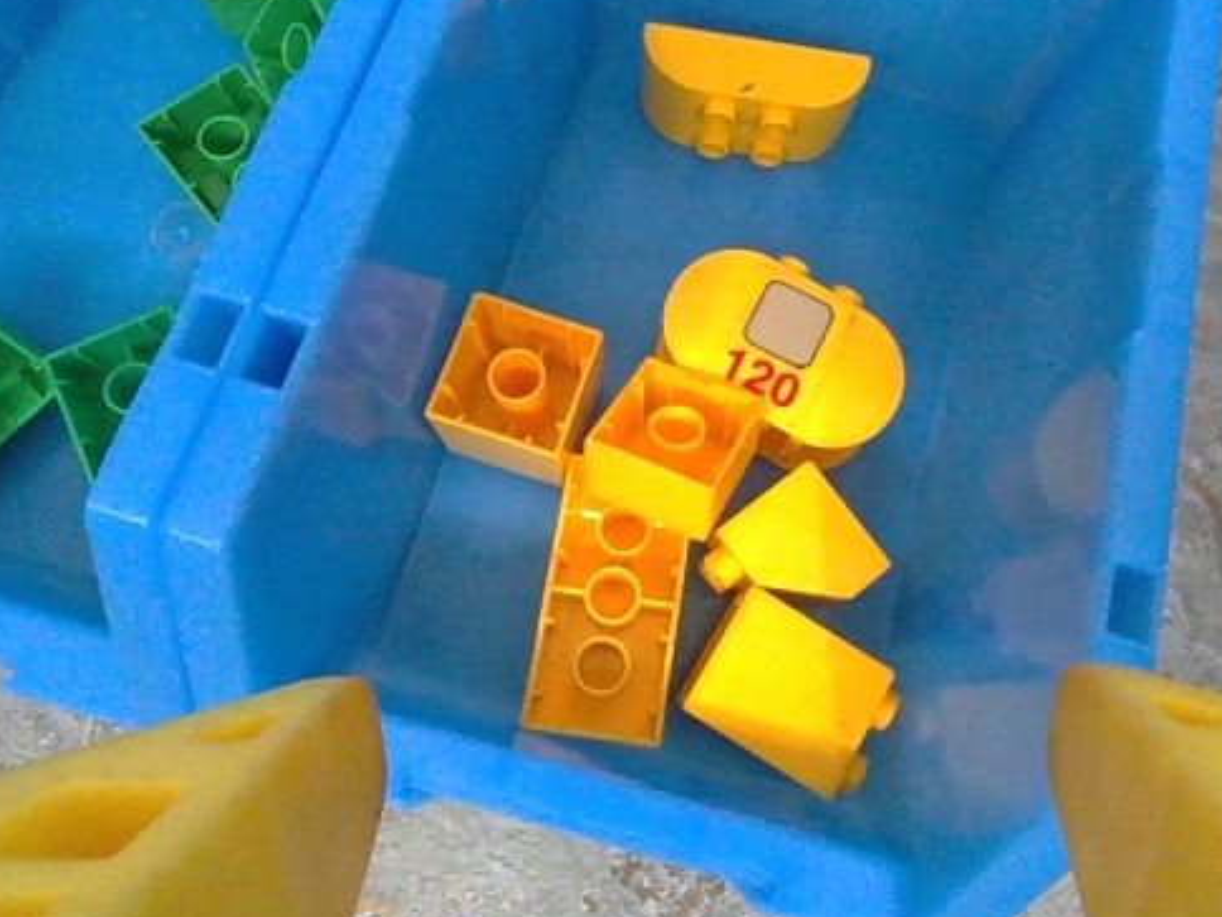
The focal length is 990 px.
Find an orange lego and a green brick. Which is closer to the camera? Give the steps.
Orange lego: pixel (612, 599), depth ≈ 23.2 cm
Green brick: pixel (208, 130), depth ≈ 25.9 cm
Depths: 23.2 < 25.9
Closer to the camera: orange lego
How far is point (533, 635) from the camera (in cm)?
24.7
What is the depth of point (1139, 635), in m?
0.156
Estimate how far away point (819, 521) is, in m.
0.232
